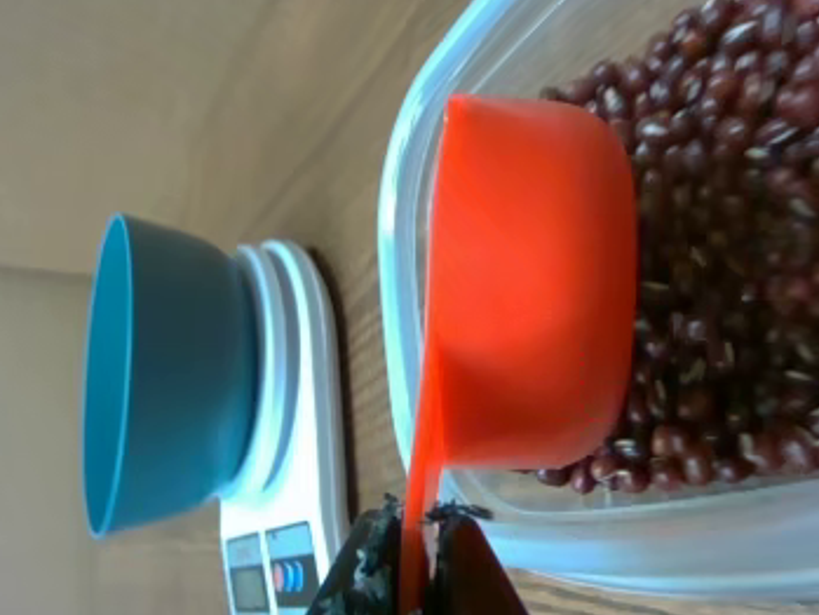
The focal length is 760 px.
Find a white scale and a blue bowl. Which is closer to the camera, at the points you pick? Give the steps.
White scale: at (285, 522), depth ≈ 37.9 cm
Blue bowl: at (170, 362), depth ≈ 34.0 cm
Compare the depths: 34.0 < 37.9
Closer to the camera: blue bowl
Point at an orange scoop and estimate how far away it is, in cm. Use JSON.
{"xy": [529, 315], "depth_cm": 10.3}
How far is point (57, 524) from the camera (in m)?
1.072
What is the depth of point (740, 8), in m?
0.146
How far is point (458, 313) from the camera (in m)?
0.104
